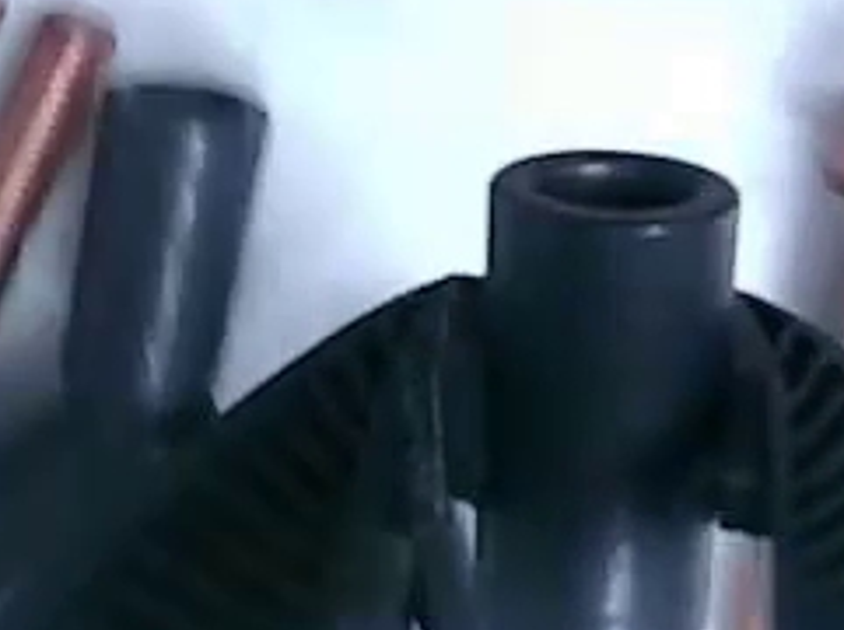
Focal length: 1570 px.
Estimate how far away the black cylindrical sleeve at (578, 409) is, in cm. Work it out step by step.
True size ~ 1.9 cm
Edges: (484, 403), (718, 419)
Size in pixels = sqrt((718 - 484)**2 + (419 - 403)**2) = 235 px
Depth = focal length * true size / size in pixels = 1570 * 1.9 / 235 = 12.7 cm
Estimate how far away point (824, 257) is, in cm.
18.0
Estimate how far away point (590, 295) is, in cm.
12.1
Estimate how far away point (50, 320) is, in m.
0.18
